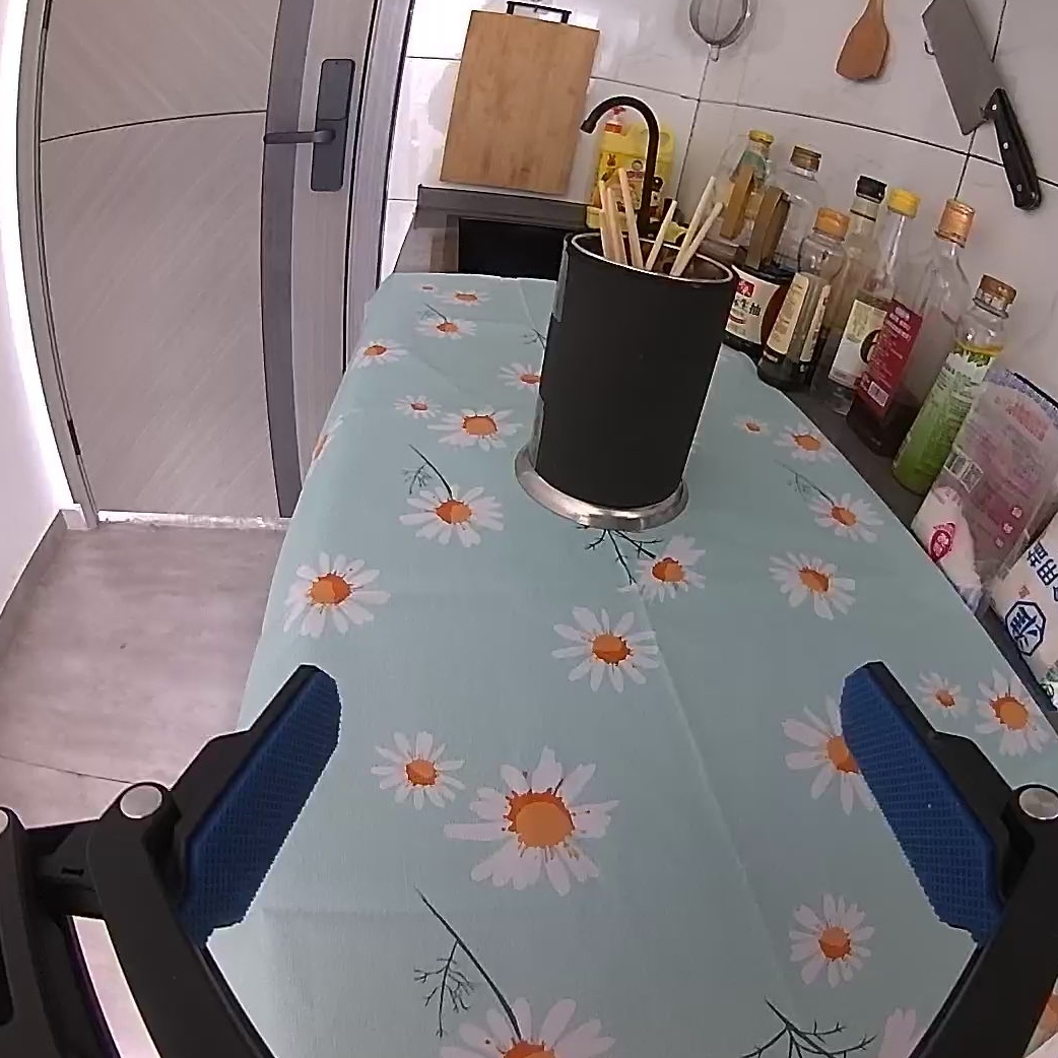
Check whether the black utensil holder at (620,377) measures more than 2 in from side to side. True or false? true
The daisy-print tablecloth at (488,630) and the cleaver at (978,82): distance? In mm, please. about 644 mm
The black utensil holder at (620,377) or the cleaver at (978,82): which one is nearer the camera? the black utensil holder
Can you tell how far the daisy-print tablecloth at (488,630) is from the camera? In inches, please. about 12.1 in
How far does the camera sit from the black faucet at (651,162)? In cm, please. about 102.5 cm
